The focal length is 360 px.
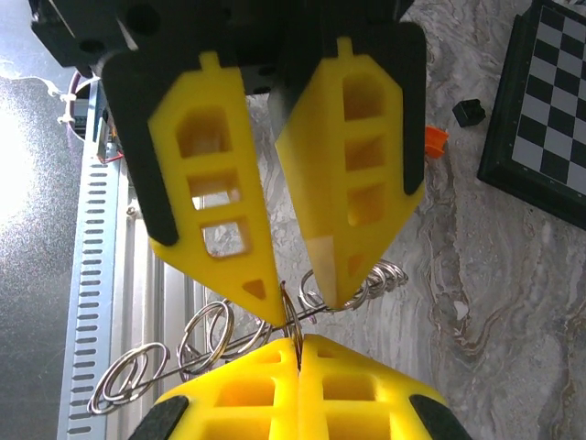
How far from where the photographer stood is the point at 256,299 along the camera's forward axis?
87 mm

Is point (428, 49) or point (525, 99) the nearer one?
point (525, 99)

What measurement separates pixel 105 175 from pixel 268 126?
0.20 m

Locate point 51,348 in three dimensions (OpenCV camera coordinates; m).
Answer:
(-0.228, 0.121, 0.333)

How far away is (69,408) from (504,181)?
0.55 meters

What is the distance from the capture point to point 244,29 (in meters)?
0.09

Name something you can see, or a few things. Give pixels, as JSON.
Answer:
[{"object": "keyring", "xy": [203, 338]}]

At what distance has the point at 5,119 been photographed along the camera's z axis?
0.40 m

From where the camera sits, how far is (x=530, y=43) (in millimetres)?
540

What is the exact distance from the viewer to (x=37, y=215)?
14.56 inches

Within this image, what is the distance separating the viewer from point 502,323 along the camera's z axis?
1.385 ft

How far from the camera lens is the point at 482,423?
1.246 feet

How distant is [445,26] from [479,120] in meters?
0.19

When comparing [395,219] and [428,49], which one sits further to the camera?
[428,49]

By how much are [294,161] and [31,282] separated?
1.186 ft

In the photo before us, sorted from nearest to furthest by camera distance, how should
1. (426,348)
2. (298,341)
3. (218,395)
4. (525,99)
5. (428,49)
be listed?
(218,395), (298,341), (426,348), (525,99), (428,49)

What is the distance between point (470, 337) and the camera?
0.41 m

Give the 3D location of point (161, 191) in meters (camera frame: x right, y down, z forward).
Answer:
(-0.028, -0.006, 0.074)
